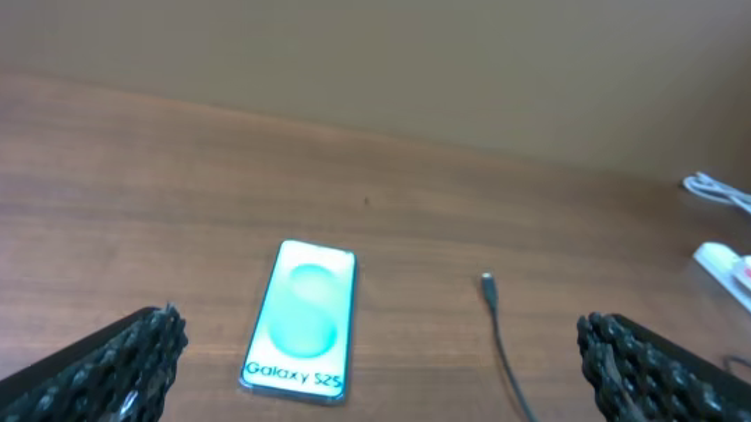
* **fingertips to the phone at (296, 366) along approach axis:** 145 mm
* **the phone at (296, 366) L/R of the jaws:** Left
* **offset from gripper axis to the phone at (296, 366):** 62 mm to the left; 180 mm down
